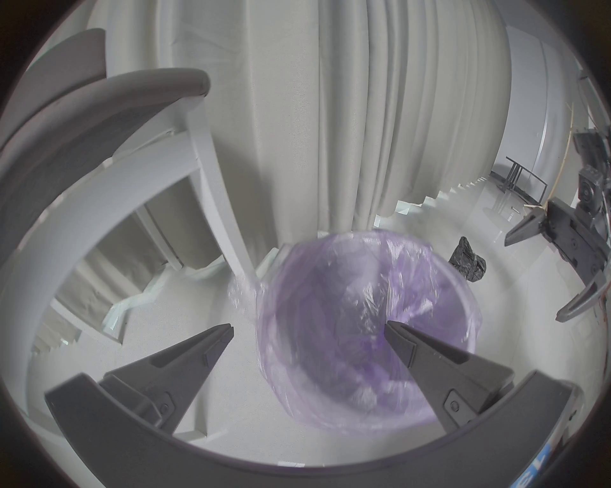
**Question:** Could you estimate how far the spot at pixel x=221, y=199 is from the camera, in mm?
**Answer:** about 176 mm

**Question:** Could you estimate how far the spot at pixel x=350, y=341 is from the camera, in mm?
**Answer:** about 208 mm

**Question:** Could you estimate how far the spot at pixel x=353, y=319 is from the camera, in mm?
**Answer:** about 230 mm

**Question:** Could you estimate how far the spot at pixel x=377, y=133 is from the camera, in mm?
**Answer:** about 323 mm

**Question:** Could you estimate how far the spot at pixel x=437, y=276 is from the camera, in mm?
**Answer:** about 191 mm

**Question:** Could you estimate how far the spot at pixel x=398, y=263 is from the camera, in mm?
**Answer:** about 227 mm

